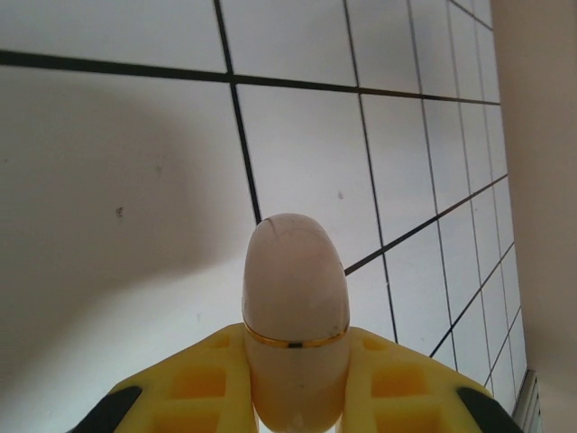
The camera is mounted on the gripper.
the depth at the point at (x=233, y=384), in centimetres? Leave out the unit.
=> 6.5
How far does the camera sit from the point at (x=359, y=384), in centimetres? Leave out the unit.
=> 6.4
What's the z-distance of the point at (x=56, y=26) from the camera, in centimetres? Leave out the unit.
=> 9.8
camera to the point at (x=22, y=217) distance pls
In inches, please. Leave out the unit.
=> 3.6
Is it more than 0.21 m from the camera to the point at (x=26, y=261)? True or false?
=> False.
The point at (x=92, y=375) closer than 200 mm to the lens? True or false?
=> True.
